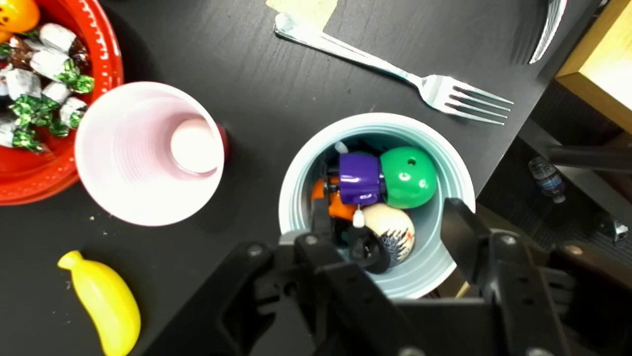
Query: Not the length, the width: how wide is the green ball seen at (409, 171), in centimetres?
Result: ~2.7 centimetres.
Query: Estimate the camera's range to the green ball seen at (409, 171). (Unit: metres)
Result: ~0.185 metres.
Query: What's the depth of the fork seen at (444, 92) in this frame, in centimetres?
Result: ~28.6 centimetres.
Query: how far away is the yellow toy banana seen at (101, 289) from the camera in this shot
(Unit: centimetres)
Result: ~28.2 centimetres.
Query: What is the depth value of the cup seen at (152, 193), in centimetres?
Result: ~23.0 centimetres.
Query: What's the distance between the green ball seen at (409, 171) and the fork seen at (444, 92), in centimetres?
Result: ~13.1 centimetres.
